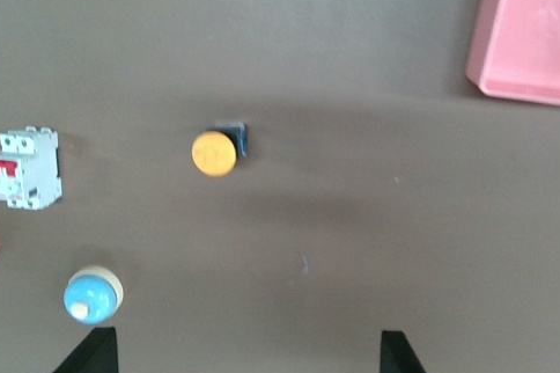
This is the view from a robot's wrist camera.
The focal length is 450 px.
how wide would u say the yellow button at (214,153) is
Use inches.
Approximately 1.5 in.

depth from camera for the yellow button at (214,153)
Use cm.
39.5 cm, roughly.

